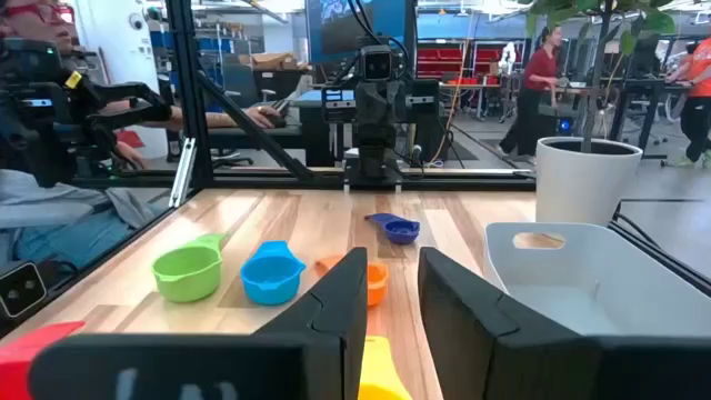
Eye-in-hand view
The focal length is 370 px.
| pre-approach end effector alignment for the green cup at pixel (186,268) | Left 21.5 cm, down 16.3 cm |
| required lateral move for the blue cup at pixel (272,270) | Left |
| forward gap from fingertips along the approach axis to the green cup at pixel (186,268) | 27.2 cm |
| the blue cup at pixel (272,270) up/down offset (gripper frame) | Down 17.1 cm |
